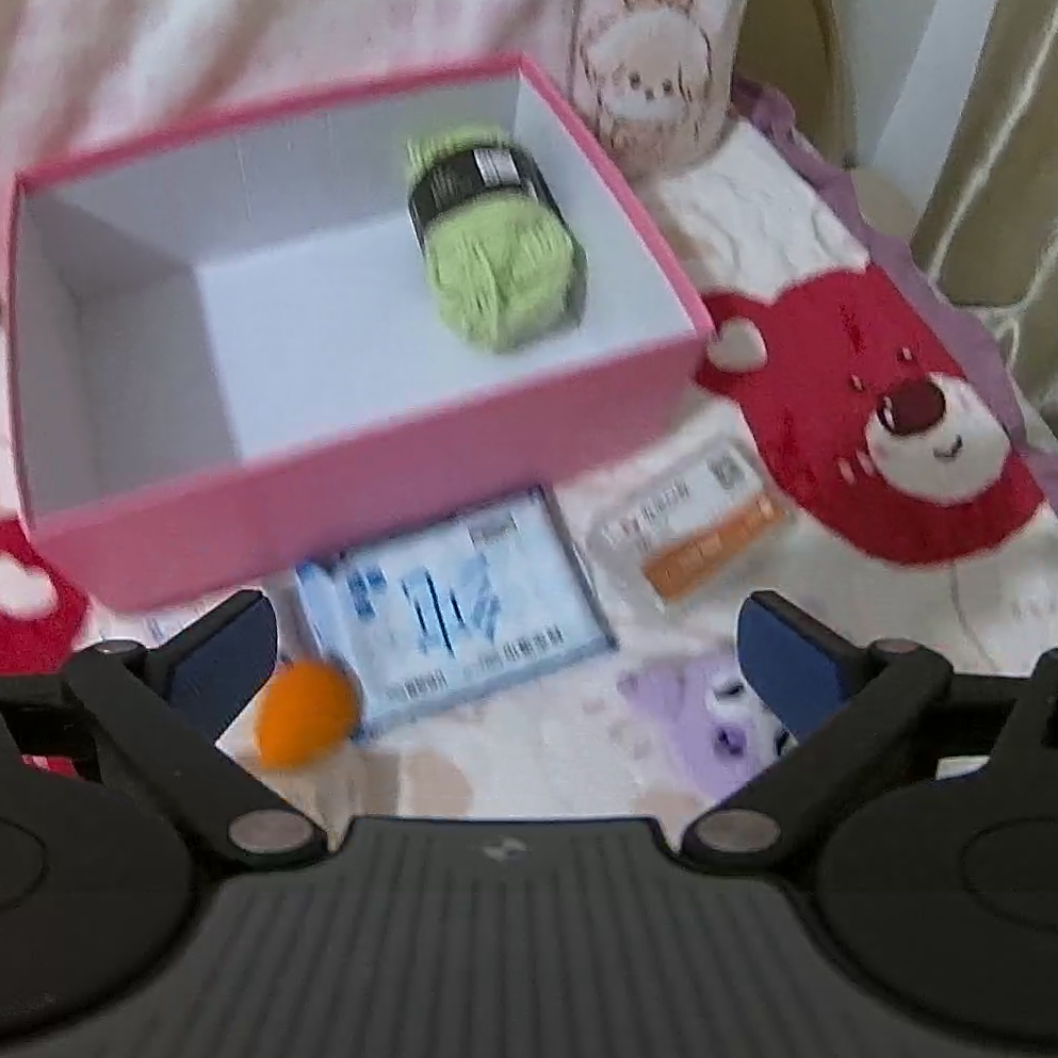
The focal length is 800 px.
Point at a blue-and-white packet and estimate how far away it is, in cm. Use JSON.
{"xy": [455, 601], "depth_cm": 34.6}
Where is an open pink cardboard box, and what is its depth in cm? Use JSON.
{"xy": [375, 494], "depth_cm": 31.9}
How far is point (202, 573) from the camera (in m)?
0.320
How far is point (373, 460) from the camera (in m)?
0.293
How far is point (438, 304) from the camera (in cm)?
40.1
